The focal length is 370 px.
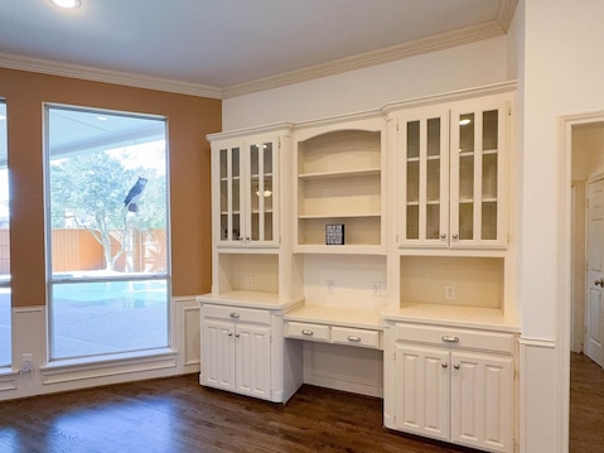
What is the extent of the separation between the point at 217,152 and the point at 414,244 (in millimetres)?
1992

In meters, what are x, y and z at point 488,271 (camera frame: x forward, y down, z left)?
(2.94, 0.36, -1.41)

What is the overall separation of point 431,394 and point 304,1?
9.13 feet

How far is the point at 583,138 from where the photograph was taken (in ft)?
14.9

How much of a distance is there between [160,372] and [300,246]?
1.97 meters

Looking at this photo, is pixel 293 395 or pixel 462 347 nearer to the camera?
pixel 462 347

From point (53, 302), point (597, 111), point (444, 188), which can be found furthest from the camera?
point (53, 302)

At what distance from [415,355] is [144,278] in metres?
2.64

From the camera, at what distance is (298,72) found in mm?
3560

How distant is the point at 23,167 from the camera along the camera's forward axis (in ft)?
10.2

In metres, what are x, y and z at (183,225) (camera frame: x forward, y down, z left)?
(3.74, -0.01, 1.25)

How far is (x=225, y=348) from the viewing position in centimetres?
322

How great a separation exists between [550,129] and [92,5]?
2976mm

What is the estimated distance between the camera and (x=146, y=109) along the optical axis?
3.62m

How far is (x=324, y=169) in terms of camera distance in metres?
3.43

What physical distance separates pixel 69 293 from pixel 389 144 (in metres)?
3.19

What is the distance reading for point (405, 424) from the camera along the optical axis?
8.56ft

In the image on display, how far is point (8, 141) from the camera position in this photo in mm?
3077

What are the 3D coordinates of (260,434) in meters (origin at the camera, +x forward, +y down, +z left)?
(2.60, 1.53, 0.31)

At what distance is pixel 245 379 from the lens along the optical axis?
3.13m

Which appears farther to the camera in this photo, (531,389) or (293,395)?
(293,395)

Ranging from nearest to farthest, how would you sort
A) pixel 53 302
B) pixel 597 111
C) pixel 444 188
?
1. pixel 597 111
2. pixel 444 188
3. pixel 53 302

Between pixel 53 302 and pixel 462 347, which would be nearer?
pixel 462 347
